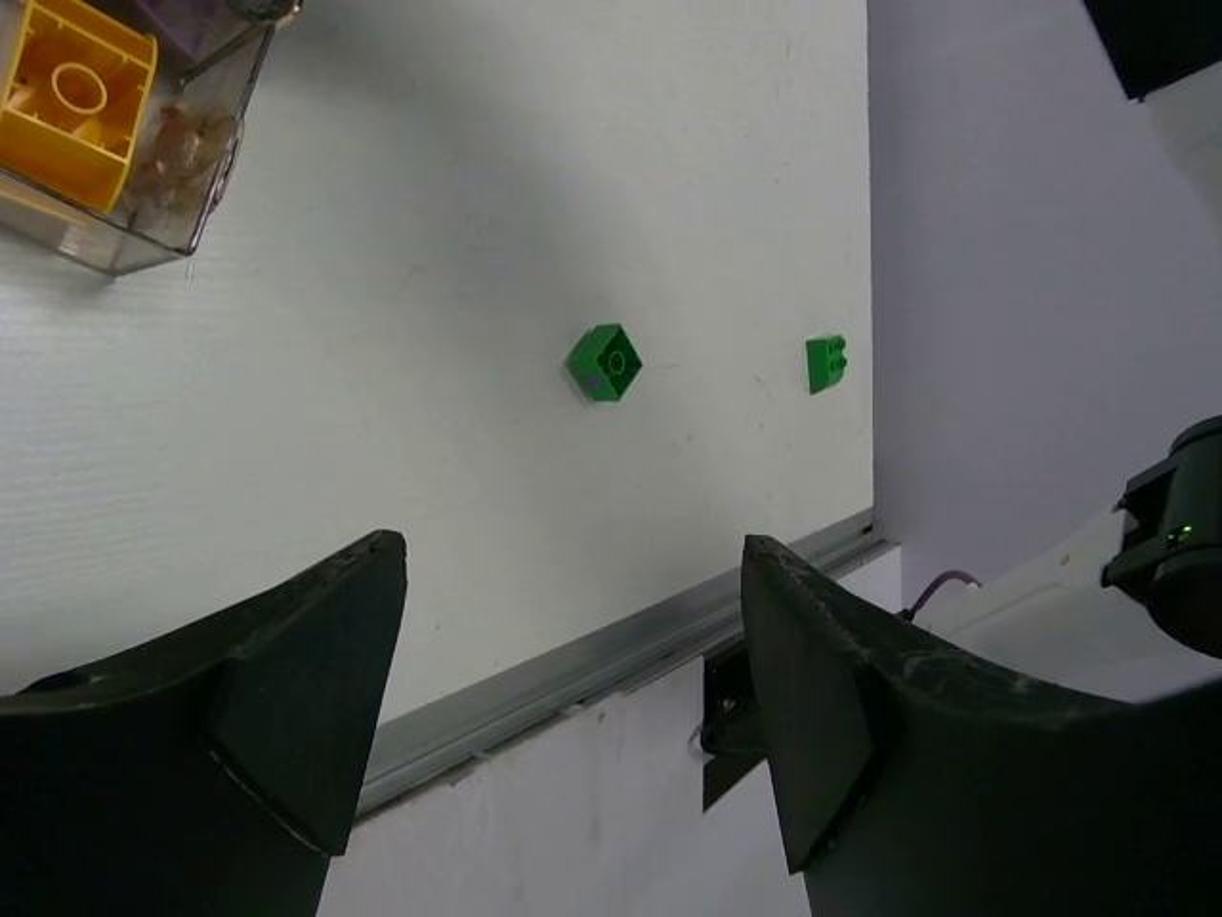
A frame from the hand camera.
Q: Find the true width of the small green brick located at (604, 363).
A: 4.0 cm
